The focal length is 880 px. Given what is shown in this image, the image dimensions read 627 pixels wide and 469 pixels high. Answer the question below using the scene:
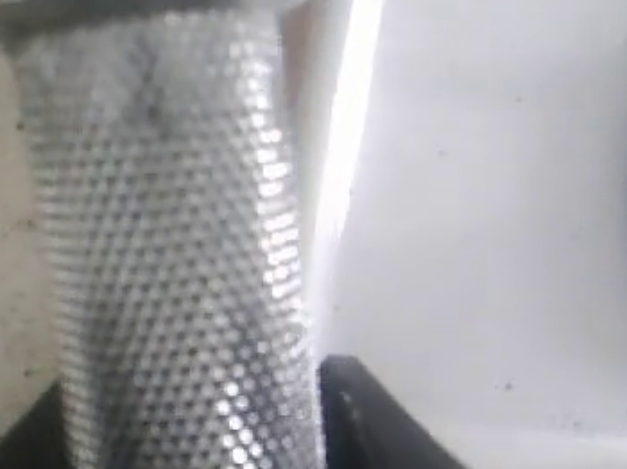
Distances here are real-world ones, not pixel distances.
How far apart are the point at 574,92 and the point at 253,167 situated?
12.2cm

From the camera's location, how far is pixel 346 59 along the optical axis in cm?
15.1

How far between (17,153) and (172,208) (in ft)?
0.161

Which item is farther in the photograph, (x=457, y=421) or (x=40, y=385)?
(x=457, y=421)

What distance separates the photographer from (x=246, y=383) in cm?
8.2

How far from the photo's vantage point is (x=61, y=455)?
8.7cm

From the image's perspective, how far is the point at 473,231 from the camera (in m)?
0.171

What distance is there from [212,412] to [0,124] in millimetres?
58

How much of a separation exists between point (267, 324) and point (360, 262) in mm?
73

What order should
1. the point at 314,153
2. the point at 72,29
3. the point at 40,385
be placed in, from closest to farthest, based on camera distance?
1. the point at 72,29
2. the point at 40,385
3. the point at 314,153

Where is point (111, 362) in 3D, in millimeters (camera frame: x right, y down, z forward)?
(-19, 12, 81)

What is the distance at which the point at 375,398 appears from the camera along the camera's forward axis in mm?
102

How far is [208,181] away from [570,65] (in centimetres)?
12.6

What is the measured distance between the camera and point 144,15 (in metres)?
0.076

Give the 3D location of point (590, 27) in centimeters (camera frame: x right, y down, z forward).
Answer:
(5.6, -4.2, 18.8)

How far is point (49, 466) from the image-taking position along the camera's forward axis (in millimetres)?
84

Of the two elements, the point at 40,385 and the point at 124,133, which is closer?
the point at 124,133

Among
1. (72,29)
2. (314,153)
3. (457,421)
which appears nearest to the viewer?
(72,29)

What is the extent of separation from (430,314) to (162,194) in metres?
0.096

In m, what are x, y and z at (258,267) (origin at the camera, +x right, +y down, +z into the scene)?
(-0.005, 0.003, 0.083)

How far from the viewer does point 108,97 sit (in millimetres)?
77

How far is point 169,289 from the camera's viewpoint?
8.0 cm

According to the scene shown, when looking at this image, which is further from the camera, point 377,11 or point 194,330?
point 377,11
